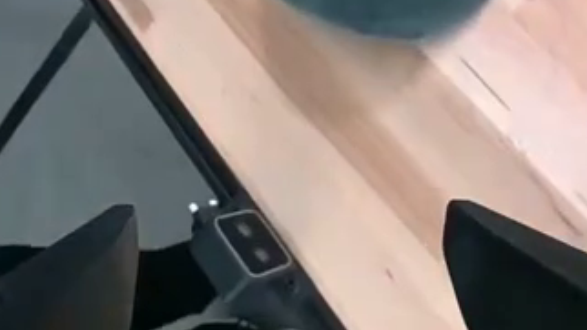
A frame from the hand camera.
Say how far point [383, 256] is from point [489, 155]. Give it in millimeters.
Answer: 81
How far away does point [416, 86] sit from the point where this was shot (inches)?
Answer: 13.2
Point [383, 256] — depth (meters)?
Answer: 0.345
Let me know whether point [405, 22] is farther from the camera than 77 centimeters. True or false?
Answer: false
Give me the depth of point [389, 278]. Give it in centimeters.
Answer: 34.3
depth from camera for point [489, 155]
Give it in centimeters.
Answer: 31.7
